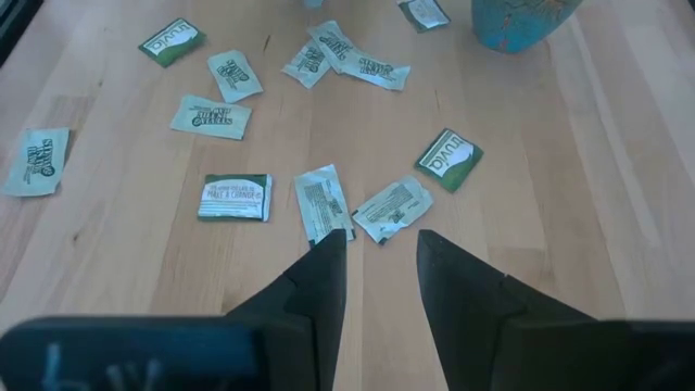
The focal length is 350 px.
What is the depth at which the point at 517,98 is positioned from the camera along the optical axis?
33.3 centimetres

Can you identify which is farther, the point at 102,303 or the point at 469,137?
the point at 469,137

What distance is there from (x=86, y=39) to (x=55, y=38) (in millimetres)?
28

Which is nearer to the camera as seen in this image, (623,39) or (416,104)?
(416,104)

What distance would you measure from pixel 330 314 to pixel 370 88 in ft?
0.93

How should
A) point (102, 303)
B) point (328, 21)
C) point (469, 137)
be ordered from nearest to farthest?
point (102, 303) < point (469, 137) < point (328, 21)

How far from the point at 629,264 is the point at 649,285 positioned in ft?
0.06

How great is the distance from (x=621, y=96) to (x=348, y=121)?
27.4 cm

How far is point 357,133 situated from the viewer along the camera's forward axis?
304 mm

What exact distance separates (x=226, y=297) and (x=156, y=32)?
0.27m

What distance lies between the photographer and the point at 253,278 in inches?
9.63

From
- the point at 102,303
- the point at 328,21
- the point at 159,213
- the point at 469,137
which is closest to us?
the point at 102,303

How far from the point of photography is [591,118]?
327mm

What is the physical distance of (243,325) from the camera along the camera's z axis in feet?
0.11

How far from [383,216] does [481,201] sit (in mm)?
82

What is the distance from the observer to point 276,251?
0.832 ft

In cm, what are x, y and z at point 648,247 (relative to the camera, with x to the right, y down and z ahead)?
(23.6, 4.1, 27.3)

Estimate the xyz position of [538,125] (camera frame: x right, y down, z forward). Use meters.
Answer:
(0.174, -0.063, 0.320)

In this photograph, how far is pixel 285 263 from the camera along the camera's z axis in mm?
251

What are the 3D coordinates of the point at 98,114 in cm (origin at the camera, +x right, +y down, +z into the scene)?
(-21.2, -6.8, 29.7)

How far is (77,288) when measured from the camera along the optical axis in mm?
234

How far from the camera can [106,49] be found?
0.33 meters

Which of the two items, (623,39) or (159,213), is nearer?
(159,213)
